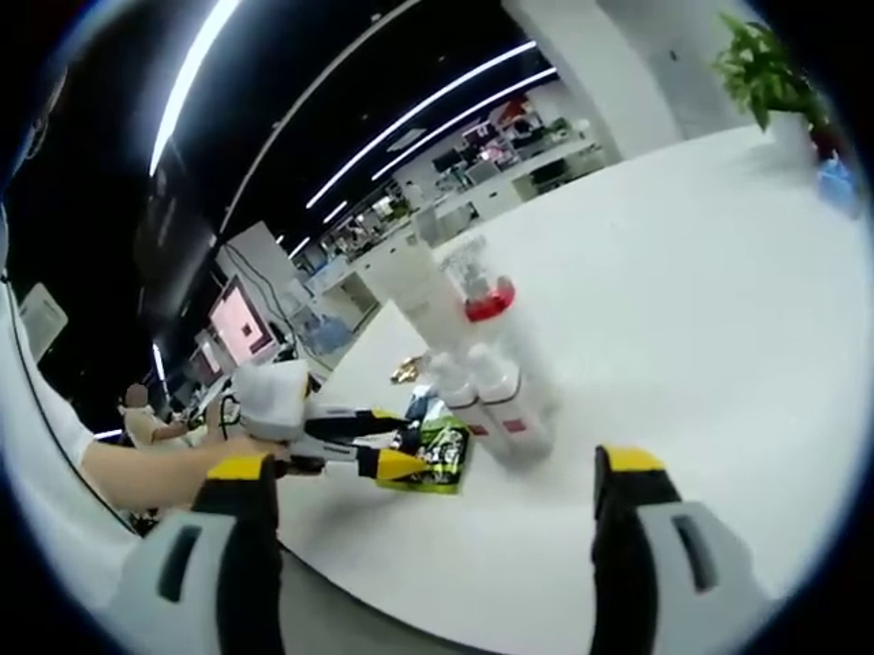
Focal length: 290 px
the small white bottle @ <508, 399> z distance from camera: 18 centimeters
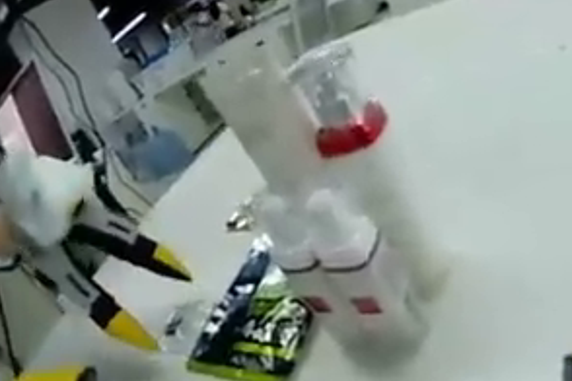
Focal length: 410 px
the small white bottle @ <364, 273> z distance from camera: 20 centimeters
